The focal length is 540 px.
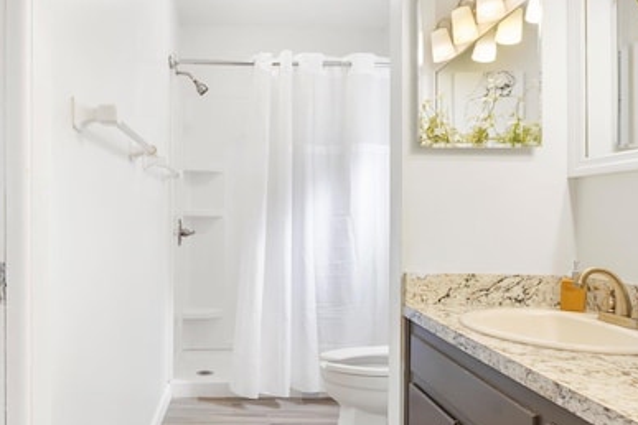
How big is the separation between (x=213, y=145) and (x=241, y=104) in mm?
318

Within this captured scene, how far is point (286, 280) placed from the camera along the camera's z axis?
117 inches

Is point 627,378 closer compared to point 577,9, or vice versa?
point 627,378

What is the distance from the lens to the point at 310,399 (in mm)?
3047

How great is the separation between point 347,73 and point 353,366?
5.51ft

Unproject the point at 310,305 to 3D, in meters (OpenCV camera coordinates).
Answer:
(-0.05, 0.52, 2.98)

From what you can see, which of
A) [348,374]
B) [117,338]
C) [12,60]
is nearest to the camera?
[12,60]

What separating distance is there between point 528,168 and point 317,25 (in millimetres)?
2170

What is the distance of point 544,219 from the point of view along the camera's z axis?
1.83 m

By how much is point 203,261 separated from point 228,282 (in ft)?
0.70

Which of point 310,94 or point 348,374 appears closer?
point 348,374

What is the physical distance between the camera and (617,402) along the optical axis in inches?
31.1

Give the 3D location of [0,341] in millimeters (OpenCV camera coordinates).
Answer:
(-574, 232, 901)

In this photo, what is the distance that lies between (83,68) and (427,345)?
3.82 ft

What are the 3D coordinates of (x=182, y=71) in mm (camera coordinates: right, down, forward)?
(-832, -844, 3248)

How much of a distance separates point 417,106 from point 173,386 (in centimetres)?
213

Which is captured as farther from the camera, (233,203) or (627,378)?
(233,203)

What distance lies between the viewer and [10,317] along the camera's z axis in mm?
904

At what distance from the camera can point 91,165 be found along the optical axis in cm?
132

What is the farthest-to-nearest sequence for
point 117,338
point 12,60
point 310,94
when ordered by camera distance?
point 310,94 → point 117,338 → point 12,60

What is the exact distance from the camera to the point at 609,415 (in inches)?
30.1

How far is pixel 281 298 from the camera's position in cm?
296

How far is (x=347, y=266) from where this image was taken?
3.04m
